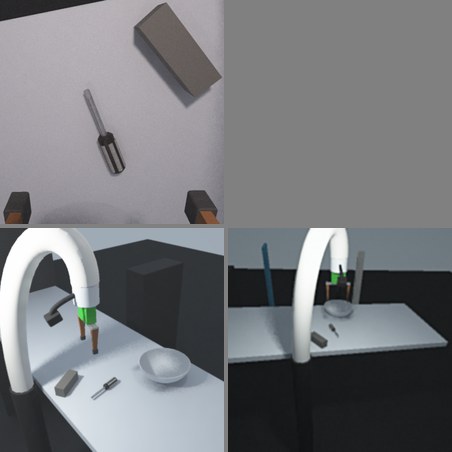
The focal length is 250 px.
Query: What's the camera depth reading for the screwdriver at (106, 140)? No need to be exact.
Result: 0.32 m.
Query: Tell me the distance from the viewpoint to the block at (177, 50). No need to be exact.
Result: 0.27 m.
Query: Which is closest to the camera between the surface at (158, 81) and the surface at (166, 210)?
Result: The surface at (158, 81).
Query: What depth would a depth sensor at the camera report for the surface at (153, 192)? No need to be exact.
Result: 0.38 m.
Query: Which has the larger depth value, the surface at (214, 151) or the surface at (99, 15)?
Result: The surface at (214, 151).
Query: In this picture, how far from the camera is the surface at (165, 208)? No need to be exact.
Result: 0.39 m.
